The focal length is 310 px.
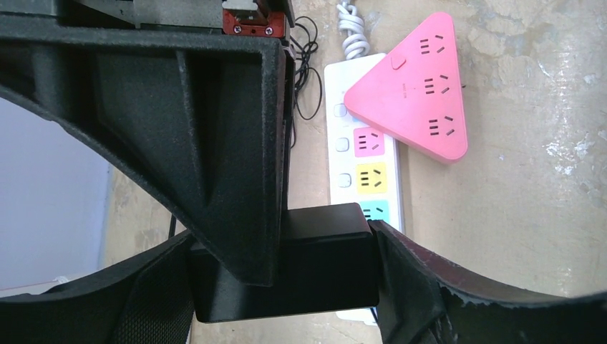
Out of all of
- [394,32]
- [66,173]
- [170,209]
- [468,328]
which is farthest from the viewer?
[66,173]

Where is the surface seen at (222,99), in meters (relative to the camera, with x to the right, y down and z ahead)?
(-0.023, -0.020, 0.081)

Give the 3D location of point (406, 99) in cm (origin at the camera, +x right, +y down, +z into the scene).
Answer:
(10.0, -7.6, 31.0)

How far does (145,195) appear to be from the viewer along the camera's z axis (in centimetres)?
51.8

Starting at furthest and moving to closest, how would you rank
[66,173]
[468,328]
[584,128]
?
[66,173]
[584,128]
[468,328]

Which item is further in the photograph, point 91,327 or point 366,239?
point 366,239

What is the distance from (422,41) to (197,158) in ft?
0.986

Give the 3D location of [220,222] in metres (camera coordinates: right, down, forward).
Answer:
(-0.027, 0.015, 0.094)

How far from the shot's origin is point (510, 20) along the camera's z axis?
0.333 metres

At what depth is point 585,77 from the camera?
0.303 m

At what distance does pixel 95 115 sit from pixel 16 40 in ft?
0.071

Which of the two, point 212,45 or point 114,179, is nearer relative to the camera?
point 212,45

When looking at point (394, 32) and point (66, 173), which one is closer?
point (394, 32)

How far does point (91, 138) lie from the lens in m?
0.083

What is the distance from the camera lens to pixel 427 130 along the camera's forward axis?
0.986ft

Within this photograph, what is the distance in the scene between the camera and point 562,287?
29.7 cm

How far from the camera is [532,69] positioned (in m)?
0.321

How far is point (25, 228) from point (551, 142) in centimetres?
70.7

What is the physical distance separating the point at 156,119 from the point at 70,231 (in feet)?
1.920

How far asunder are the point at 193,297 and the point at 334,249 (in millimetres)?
55

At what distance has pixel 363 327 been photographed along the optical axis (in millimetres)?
364

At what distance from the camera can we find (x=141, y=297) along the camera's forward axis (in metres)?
0.085

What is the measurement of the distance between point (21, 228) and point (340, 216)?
561mm
